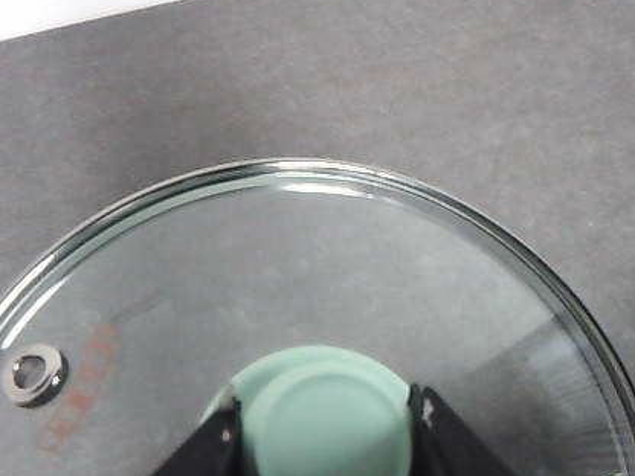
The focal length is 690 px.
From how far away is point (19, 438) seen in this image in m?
0.157

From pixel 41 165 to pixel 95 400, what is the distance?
0.285 m

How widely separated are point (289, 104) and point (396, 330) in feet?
0.946

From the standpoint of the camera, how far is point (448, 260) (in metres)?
0.182

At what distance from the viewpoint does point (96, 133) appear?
1.392ft

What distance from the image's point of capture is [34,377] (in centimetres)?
16.0

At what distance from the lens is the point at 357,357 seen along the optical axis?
11.3 centimetres

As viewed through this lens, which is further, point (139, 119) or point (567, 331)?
point (139, 119)

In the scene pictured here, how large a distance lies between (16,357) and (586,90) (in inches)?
16.08

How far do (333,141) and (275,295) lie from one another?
0.266 meters

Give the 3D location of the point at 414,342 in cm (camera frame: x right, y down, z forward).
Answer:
(2.5, 2.7, 17.9)

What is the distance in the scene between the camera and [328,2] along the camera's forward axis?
485mm

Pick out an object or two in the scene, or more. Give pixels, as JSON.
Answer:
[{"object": "glass lid", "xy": [135, 340]}]

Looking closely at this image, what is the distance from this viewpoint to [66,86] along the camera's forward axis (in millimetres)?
439

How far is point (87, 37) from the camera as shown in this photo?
458mm

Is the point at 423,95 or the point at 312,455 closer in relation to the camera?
the point at 312,455

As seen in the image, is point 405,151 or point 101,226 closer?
point 101,226

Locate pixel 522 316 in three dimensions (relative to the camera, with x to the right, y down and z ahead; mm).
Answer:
(52, 20, 176)
